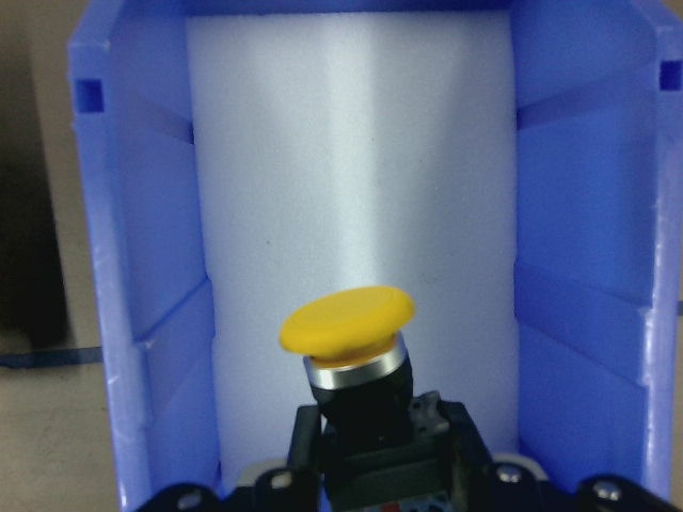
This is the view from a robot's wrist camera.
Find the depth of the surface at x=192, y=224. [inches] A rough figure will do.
10 in
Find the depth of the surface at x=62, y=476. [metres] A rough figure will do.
0.31 m
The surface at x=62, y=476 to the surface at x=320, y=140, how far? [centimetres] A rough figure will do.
26 cm
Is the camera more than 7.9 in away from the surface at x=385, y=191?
Yes
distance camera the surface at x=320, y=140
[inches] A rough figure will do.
10 in
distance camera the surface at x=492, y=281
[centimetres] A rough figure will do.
28 cm
